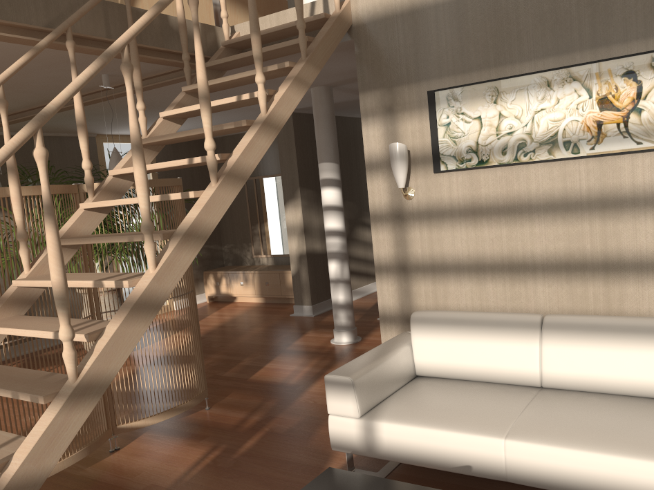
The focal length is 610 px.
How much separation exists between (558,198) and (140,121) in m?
2.45

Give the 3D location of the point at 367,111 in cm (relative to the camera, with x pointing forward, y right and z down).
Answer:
(392, 26, -85)

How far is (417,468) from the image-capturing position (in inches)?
124

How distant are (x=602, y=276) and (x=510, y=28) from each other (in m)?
1.44

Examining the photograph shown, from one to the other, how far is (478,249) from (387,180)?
73 centimetres

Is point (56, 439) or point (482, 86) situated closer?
point (56, 439)

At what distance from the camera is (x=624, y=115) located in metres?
3.10

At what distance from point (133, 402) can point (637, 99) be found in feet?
12.9

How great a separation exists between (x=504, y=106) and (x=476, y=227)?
2.31 ft

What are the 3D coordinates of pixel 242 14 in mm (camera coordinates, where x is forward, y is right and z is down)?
(6177, -848, -2307)

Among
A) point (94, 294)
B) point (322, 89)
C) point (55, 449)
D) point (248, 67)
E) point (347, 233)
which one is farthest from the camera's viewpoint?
point (347, 233)

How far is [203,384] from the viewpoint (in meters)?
4.30

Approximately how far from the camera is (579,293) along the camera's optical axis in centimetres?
334

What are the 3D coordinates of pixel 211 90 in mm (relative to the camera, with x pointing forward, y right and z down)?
(3965, -745, -996)

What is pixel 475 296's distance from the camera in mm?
3678

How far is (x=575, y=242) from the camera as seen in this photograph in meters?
3.32

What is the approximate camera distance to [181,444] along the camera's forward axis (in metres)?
3.79

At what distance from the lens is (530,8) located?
3.29 meters

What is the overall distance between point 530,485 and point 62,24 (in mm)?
3195

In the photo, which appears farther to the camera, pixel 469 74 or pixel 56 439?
pixel 469 74

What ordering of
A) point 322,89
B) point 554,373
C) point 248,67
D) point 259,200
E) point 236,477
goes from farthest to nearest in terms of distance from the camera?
point 259,200 > point 322,89 > point 248,67 > point 236,477 > point 554,373

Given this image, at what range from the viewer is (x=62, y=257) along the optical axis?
2.20 meters

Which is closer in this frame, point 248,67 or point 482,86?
point 482,86
